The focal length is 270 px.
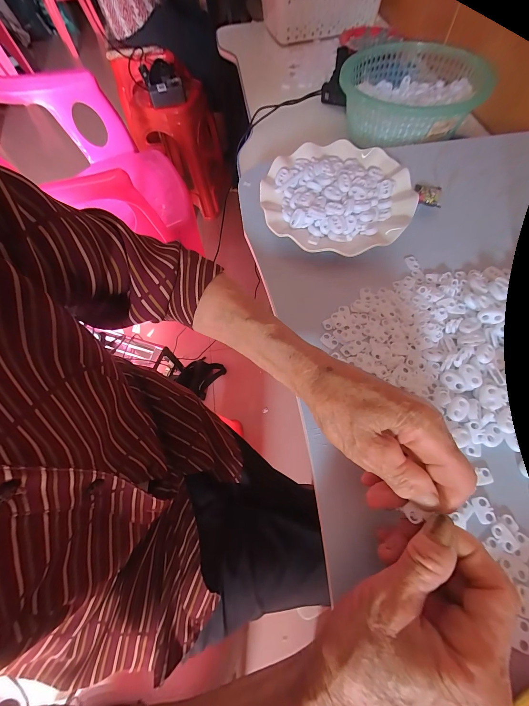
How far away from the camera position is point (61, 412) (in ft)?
0.684

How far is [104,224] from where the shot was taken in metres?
0.232

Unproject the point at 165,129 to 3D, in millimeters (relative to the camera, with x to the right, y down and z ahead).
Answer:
(-420, -943, 1155)

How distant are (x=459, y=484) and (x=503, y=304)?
0.207 m

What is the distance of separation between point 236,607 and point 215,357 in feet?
2.721

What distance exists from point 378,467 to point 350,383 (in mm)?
52

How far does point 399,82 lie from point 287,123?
219 mm

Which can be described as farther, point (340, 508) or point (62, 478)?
point (340, 508)

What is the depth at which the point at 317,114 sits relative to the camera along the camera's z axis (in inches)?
23.20

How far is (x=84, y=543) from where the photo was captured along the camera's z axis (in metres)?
0.236

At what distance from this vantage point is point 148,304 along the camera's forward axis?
257 mm

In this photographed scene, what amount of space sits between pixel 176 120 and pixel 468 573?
4.915 ft

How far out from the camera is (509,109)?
0.418 meters

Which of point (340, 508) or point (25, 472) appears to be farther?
point (340, 508)

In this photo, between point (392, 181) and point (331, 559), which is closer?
point (331, 559)

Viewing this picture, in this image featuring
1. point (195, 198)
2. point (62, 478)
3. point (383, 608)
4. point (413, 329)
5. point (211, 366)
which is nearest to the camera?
point (383, 608)

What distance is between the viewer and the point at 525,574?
0.640ft

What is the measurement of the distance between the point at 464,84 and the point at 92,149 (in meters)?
1.105

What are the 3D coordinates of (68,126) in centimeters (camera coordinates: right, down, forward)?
(-64.8, -74.9, 90.4)

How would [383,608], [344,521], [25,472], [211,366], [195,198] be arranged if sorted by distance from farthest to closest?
[195,198] > [211,366] > [344,521] > [25,472] > [383,608]

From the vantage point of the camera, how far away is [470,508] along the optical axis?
215 millimetres

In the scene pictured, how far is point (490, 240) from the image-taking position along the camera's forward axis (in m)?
0.322

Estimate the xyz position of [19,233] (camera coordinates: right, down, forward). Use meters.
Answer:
(-0.150, -0.073, 0.167)
